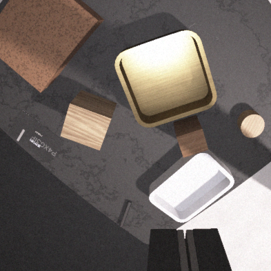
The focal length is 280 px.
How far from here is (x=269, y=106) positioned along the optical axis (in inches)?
15.30

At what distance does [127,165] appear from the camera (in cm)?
44.4

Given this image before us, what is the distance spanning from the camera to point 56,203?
1.608 meters

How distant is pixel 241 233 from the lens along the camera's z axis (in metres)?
0.502

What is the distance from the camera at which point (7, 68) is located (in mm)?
383

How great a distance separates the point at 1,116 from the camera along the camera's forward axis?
417 millimetres

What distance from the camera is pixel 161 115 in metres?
0.387

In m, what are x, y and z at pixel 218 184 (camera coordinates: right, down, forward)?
(0.140, 0.084, 0.444)

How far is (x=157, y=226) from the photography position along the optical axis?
498 millimetres

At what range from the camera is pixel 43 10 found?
11.84 inches

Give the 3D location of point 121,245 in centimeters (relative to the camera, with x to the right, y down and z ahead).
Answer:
(-10.5, 73.3, 173.7)
